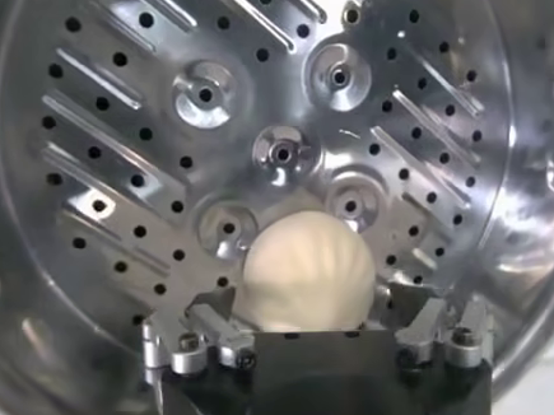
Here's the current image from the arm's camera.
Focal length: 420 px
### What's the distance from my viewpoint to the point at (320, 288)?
235 millimetres.

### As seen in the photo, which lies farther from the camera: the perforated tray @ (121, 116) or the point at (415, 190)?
The point at (415, 190).

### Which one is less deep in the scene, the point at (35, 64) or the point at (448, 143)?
The point at (35, 64).

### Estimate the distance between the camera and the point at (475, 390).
133 millimetres.

